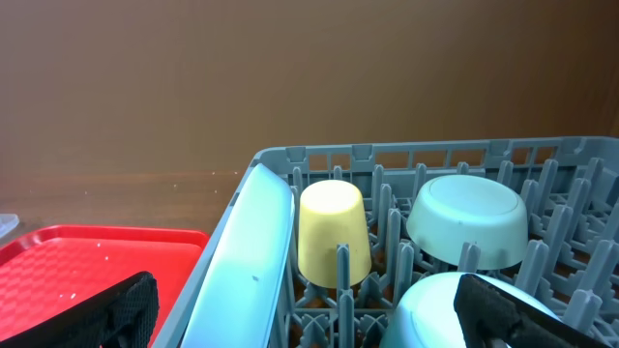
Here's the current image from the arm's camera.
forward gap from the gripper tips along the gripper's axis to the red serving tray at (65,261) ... 0.247m
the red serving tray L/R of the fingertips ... left
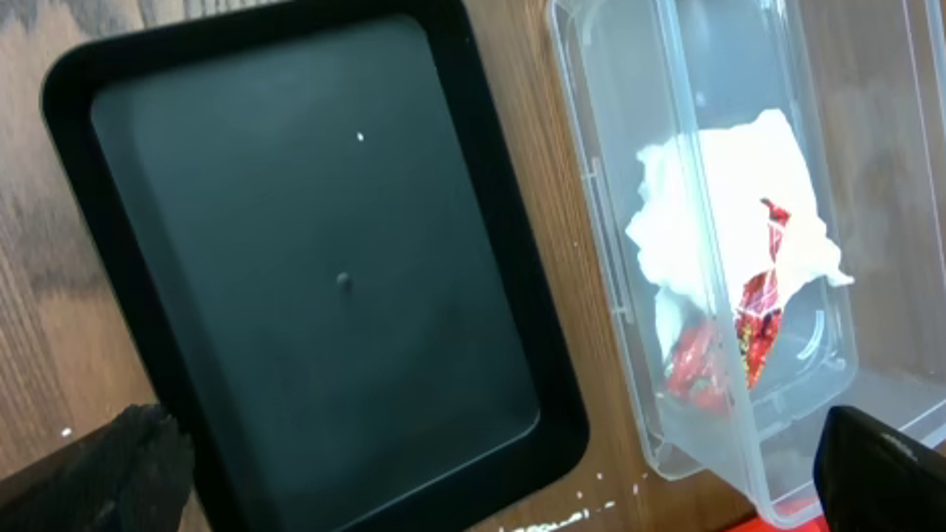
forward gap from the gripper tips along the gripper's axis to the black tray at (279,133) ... 0.236m
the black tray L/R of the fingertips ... left
